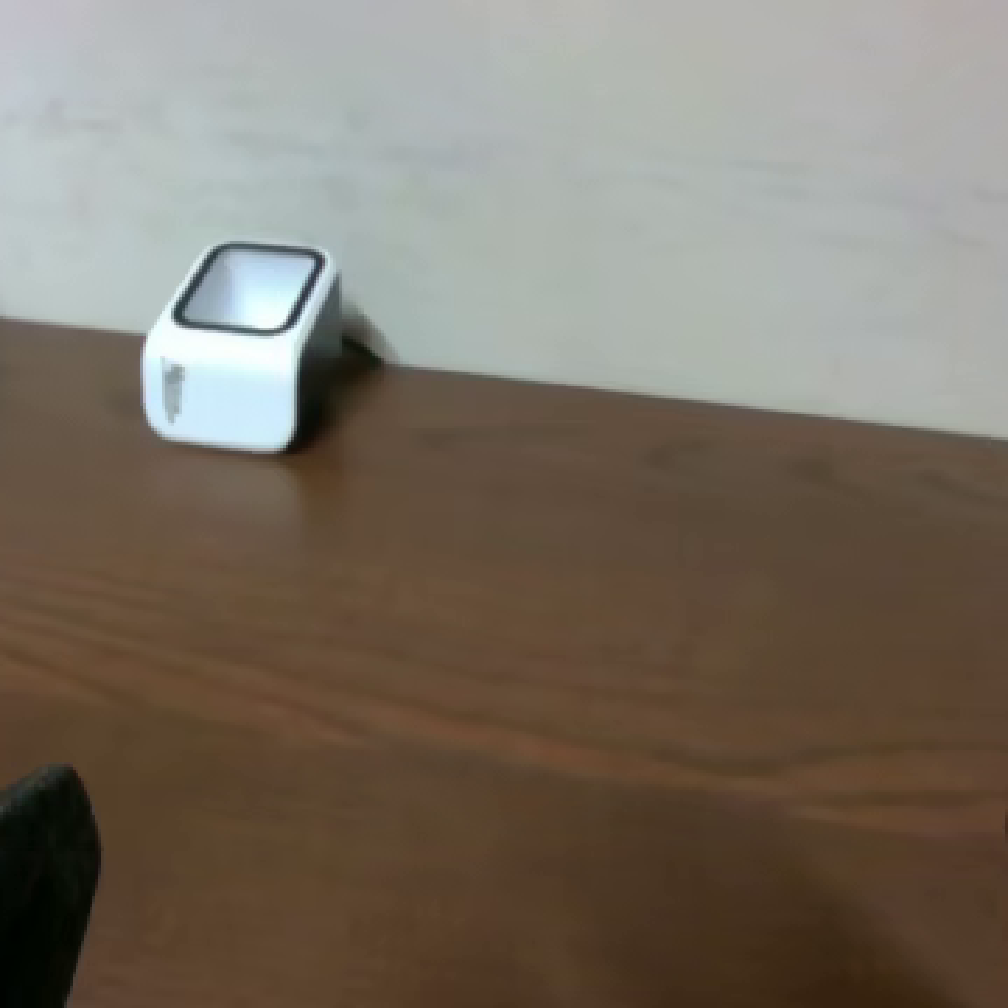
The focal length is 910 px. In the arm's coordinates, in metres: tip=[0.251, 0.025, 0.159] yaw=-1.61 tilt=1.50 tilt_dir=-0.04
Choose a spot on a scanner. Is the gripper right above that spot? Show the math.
Scanner: pixel (242, 348)
Where the gripper would land: below the picture
Offset right in the picture ≈ -0.149 m
Offset up in the picture ≈ 0.384 m
Picture right, in the arm's axes = (cos(yaw), sin(yaw)) = (cos(-1.61), sin(-1.61)) = (-0.039, -0.999)
Picture up, in the arm's axes = (-sin(yaw), cos(yaw)) = (0.999, -0.039)
Move = offset right · picture right + offset up · picture up = -0.149 · (-0.039, -0.999) + 0.384 · (0.999, -0.039) = (0.389, 0.134) m
Target = tip + move = (0.251, 0.025) + (0.389, 0.134) = (0.640, 0.159) m
Distance to move = √(0.389² + 0.134²) = 0.411 m
Lined up (within 0.02 m)? 0.411 ≥ 0.02, so no
